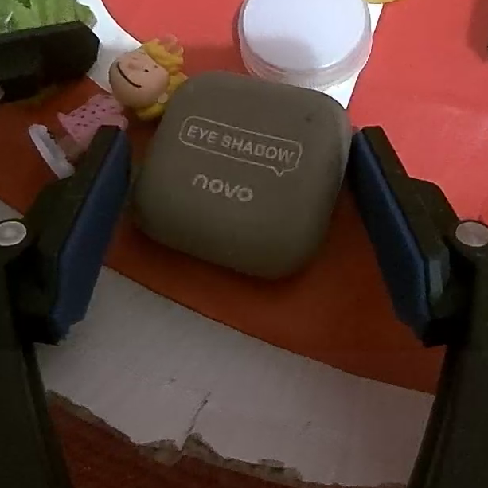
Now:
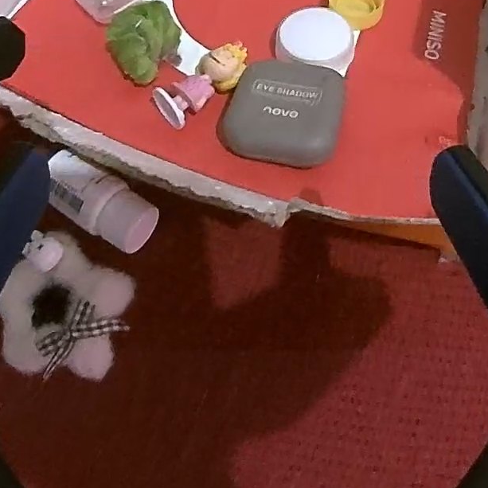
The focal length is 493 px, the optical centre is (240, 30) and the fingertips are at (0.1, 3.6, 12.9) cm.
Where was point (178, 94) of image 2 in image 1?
[64, 136]
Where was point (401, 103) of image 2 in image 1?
[446, 147]
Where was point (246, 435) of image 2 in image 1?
out of view
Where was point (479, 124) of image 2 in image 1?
out of view
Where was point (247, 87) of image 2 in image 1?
[173, 129]
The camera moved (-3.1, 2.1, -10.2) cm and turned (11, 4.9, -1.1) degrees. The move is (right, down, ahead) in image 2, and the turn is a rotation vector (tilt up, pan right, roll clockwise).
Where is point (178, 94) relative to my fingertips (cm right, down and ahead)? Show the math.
Match in image 1: (64, 136)
Lens distortion: large, but it has little effect on this depth
With the camera's turn undone = (64, 136) rotated by (-11, -4.9, 1.1) degrees = (-2, 243)
Shift in x = -2 − 178 = -180 px
Pixels from centre = -2 − 240 = -242 px
Depth = (focal length × move right − pixels from centre × move ahead) / shift = (493 × (-3.1) − (-242) × (-10.2)) / (-180) = (-1528.3 − 2468.4) / (-180) = -3996.7 / (-180) = 22.2 cm
Right of the camera = (x − centre x) × depth / focal length = (178 − 240) × 22.2 / 493 = -2.8 cm
Down from the camera = (y − centre y) × depth / focal length = (94 − 30) × 22.2 / 493 = 2.9 cm
Offset = (right, down, depth) − fingertips = (-2.8, 2.9, 22.2) − (0.1, 3.6, 12.9) = (-2.9, -0.7, 9.3) cm
Would the fingertips close on that exact spot? no
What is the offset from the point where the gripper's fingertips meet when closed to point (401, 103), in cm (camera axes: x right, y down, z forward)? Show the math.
Match in image 1: (446, 147)
Lens distortion: large, but it has little effect on this depth
With the camera's turn undone = (446, 147) rotated by (-11, -4.9, 1.1) degrees = (407, 251)
Shift in y = 251 − 103 = 148 px
Pixels from centre = 251 − 30 = 221 px
Depth = (focal length × move down − pixels from centre × move ahead) / shift = (493 × 2.1 − 221 × (-10.2)) / 148 = (1035.3 − (-2254.2)) / 148 = 3289.5 / 148 = 22.2 cm
Right of the camera ≈ 7.6 cm
Down from the camera ≈ 3.5 cm
Offset = (right, down, depth) − fingertips = (7.6, 3.5, 22.2) − (0.1, 3.6, 12.9) = (7.5, -0.1, 9.3) cm
Would the fingertips close on that exact spot? no
